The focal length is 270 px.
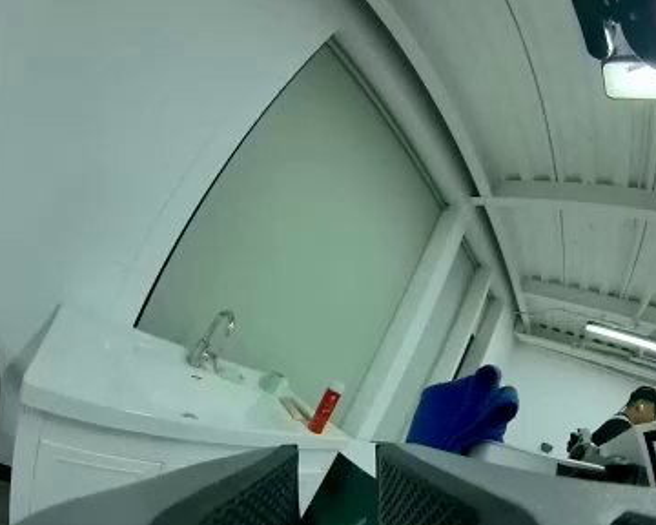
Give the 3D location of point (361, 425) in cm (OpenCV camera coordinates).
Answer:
(25.3, 124.4, 185.0)

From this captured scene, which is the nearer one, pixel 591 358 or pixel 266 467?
pixel 266 467

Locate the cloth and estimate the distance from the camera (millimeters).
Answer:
(467, 411), 150 millimeters

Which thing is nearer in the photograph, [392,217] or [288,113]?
[288,113]

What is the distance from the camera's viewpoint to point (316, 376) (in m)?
1.660

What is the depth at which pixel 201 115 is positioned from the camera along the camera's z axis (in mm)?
976

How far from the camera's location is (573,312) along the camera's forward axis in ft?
9.653

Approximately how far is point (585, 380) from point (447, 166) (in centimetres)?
398.5

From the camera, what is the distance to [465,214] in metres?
2.387

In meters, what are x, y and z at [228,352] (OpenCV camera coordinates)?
(-0.496, 0.433, 1.265)

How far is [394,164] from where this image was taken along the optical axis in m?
1.947

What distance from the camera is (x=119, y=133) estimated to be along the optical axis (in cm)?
80.3

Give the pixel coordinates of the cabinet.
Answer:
(97, 452)

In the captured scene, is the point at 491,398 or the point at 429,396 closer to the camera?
the point at 491,398

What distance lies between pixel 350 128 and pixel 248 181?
75.9 cm

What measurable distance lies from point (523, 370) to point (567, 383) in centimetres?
73.4

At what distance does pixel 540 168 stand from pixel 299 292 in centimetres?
210.6

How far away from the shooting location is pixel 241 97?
106.7 cm

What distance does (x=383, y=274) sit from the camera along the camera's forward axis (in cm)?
199.7
